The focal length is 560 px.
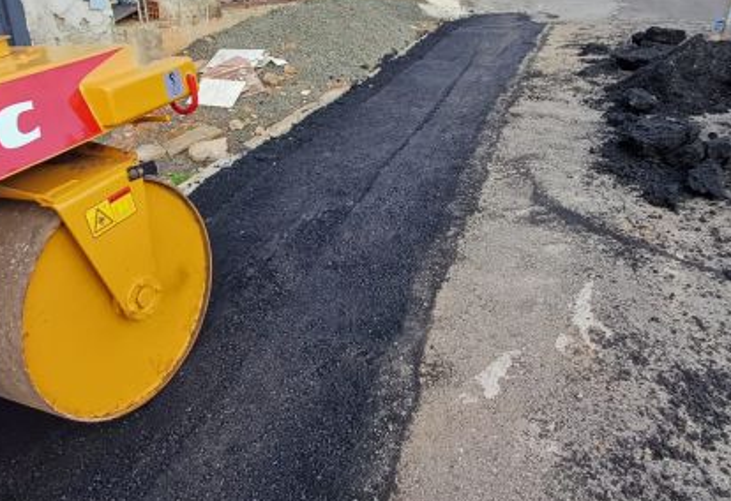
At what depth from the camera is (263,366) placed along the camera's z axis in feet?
8.62

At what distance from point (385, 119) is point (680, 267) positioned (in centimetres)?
321

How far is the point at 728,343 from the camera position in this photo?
9.02 ft

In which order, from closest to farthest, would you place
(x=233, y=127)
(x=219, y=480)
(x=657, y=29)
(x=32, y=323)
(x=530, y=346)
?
(x=32, y=323), (x=219, y=480), (x=530, y=346), (x=233, y=127), (x=657, y=29)

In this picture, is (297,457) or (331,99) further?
(331,99)

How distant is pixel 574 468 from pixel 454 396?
0.55 meters

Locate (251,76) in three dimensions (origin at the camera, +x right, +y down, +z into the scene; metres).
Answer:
(-1.31, -1.99, 6.29)

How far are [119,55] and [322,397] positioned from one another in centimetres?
160

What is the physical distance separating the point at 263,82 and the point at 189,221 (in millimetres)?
4333

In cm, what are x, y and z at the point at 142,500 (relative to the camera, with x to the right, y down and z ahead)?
(-81, 90, 201)

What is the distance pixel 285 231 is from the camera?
3.75 meters

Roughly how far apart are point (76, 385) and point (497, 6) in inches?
499

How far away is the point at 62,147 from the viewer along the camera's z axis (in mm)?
1743

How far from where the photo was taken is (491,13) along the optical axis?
11.5 metres

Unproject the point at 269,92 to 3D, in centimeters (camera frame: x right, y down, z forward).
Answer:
(-108, -176, 615)

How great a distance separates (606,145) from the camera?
498 cm

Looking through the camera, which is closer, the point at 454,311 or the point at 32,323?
the point at 32,323

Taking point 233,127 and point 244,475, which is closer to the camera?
point 244,475

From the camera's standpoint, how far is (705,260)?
340 cm

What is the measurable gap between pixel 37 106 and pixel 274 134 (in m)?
3.74

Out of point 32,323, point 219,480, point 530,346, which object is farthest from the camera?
point 530,346

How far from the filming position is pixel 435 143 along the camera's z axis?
5.12m

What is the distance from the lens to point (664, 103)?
5704 millimetres
